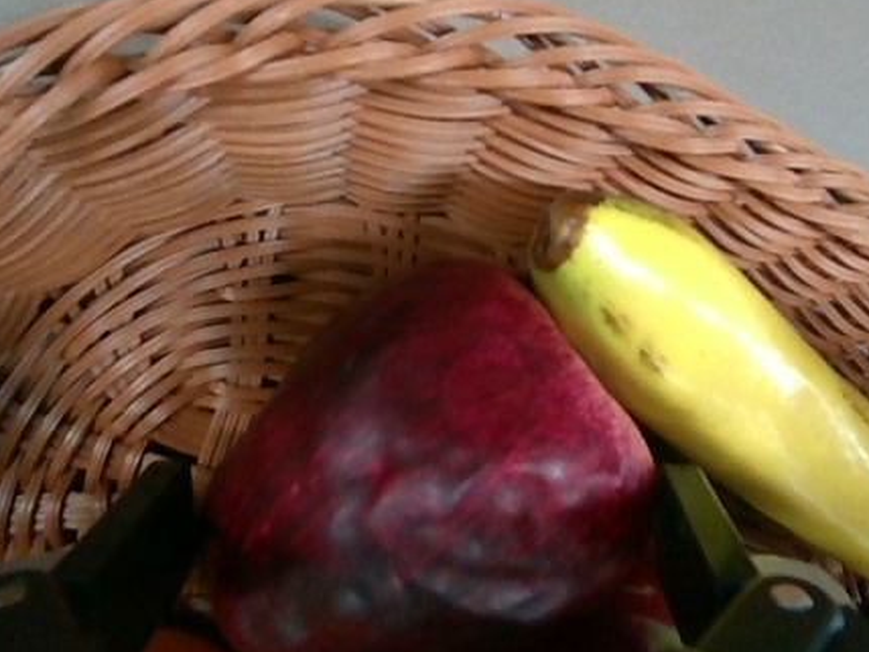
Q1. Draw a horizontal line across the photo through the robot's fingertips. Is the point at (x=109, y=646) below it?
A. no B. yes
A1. B. yes

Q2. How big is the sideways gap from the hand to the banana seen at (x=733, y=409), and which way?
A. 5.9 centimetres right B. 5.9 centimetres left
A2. A. 5.9 centimetres right

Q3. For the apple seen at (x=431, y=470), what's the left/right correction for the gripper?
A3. 0.4 centimetres right.

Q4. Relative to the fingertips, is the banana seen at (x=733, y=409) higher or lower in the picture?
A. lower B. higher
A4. B. higher

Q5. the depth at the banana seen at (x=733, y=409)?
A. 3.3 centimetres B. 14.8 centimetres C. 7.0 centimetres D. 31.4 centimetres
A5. B. 14.8 centimetres

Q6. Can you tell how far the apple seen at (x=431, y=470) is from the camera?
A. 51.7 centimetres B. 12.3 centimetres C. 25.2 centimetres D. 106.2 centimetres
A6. B. 12.3 centimetres

